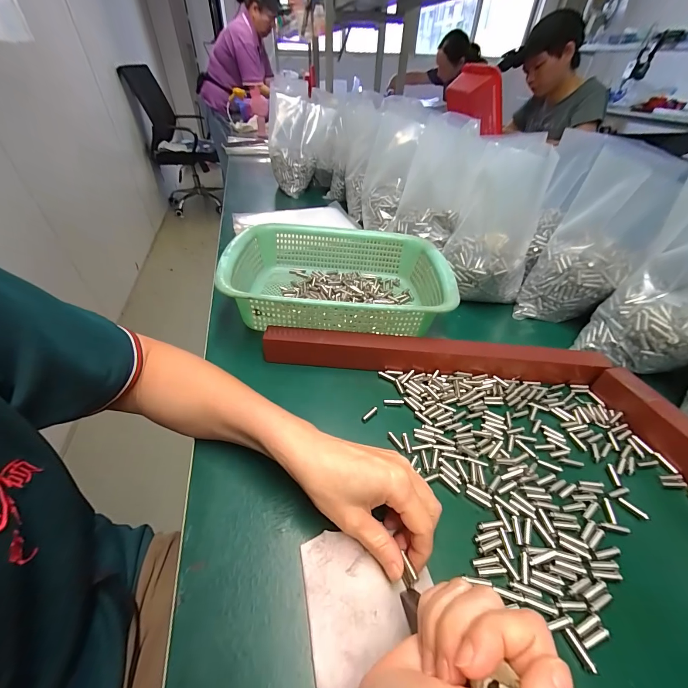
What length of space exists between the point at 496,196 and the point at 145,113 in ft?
7.752

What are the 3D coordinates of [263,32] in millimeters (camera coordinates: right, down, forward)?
(-438, -1710, 1716)

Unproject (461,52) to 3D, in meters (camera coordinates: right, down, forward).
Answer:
(0.654, -1.615, 1.737)

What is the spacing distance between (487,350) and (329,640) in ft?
0.988

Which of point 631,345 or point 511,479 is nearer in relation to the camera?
point 511,479

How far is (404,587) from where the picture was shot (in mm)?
217

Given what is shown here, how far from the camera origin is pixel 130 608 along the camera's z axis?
11.51 inches

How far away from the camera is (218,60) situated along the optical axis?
1655 millimetres

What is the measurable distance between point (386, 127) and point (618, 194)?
418 millimetres

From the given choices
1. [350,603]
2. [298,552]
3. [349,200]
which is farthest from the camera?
[349,200]

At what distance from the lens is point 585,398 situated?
36.4 centimetres

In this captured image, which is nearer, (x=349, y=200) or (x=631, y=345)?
(x=631, y=345)

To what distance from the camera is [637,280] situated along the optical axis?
1.251 ft

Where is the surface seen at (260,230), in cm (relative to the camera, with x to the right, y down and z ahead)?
(-13.3, -18.0, 49.8)

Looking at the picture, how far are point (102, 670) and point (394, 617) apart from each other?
254mm

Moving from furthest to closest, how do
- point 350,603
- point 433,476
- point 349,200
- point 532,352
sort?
point 349,200, point 532,352, point 433,476, point 350,603

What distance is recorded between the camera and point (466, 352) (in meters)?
0.361

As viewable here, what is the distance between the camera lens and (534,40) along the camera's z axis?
3.673 feet

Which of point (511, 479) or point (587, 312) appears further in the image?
point (587, 312)

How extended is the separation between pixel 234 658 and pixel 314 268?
1.531 ft

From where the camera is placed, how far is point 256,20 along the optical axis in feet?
5.326

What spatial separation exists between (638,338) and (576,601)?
299mm

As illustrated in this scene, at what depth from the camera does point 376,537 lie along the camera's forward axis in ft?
0.713
